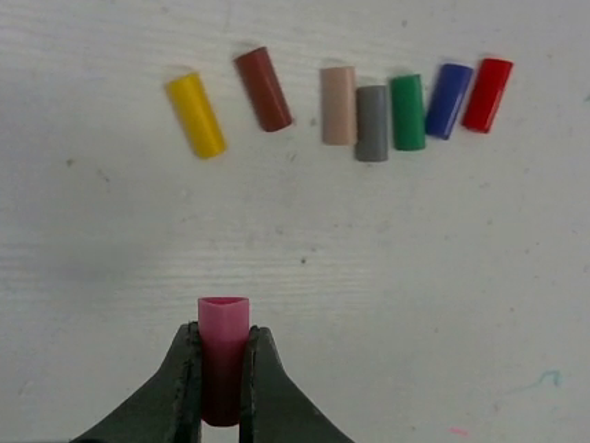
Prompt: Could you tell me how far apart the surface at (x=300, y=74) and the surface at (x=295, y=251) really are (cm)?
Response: 7.2 cm

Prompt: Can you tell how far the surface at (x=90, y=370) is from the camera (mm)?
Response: 211 mm

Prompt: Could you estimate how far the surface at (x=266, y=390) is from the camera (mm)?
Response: 99 mm

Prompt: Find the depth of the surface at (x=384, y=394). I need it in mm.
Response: 262 mm

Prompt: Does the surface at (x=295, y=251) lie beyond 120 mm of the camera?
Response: Yes

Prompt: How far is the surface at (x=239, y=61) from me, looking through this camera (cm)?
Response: 20.0 cm

